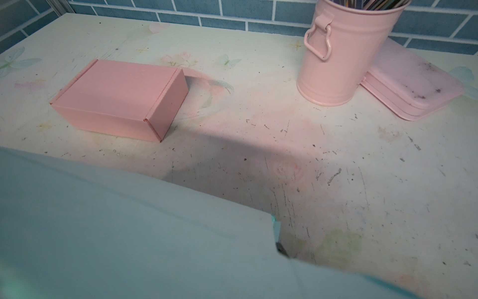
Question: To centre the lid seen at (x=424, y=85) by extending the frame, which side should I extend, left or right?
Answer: right

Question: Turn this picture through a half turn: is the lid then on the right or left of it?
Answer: left

